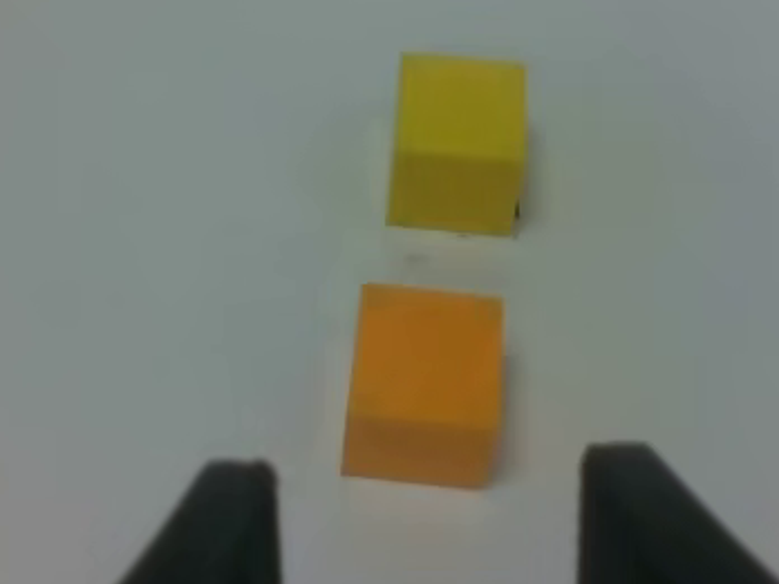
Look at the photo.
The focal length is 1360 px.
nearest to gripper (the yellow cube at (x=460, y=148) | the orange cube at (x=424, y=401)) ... The orange cube.
